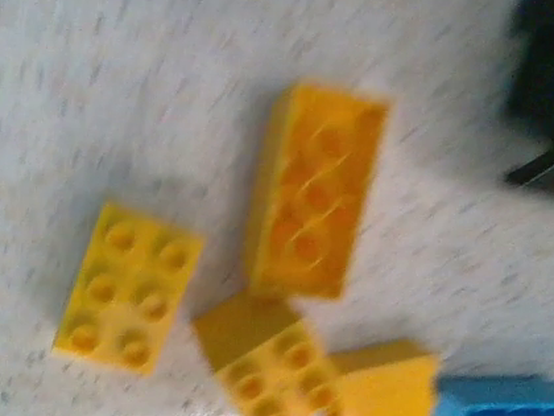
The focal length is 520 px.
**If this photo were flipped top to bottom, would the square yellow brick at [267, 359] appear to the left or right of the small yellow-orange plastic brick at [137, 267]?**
right

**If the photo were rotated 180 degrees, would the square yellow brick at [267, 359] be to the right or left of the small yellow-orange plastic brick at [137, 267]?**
left

